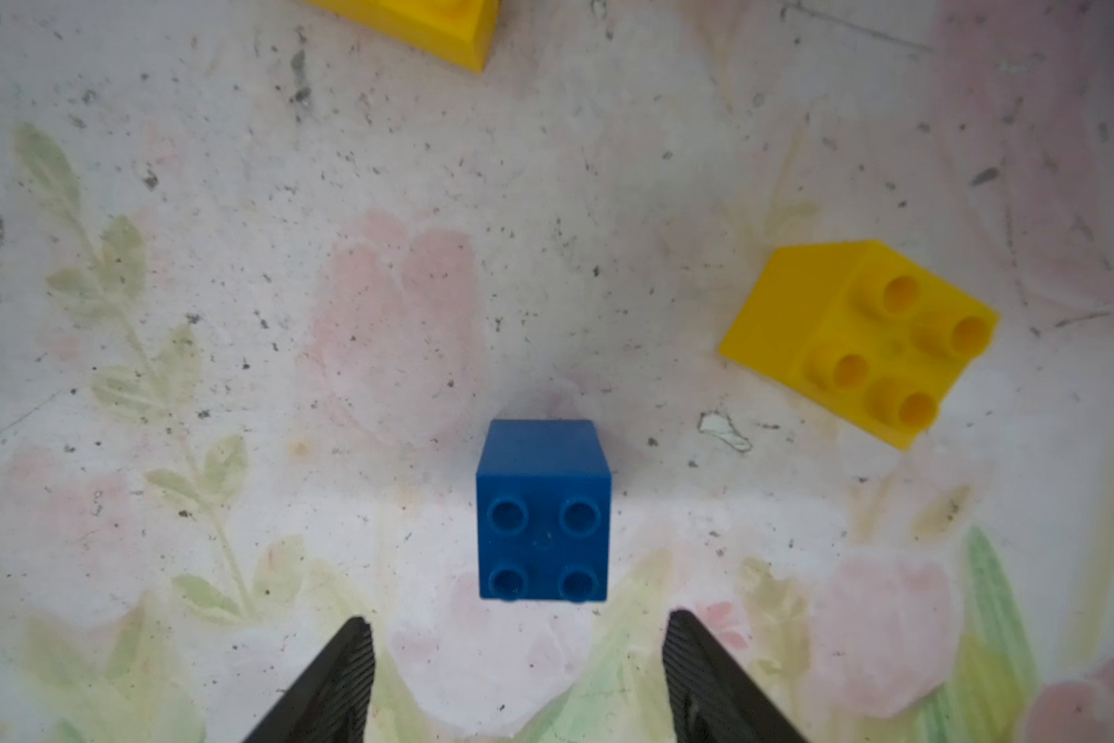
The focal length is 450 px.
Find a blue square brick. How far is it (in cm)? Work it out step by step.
Pixel: (545, 471)
Endpoints: (477, 510), (609, 511)
Size in the image = sqrt((609 - 477)^2 + (511 - 510)^2) = 132 px
Real size: about 3.0 cm
Depth = focal length * real size / size in the image = 450 * 3.0 / 132 = 10.2 cm
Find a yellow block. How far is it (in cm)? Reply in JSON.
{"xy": [853, 326], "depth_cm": 9.5}
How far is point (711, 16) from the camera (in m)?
0.12
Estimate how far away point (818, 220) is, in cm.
12.6
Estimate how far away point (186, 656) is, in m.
0.17
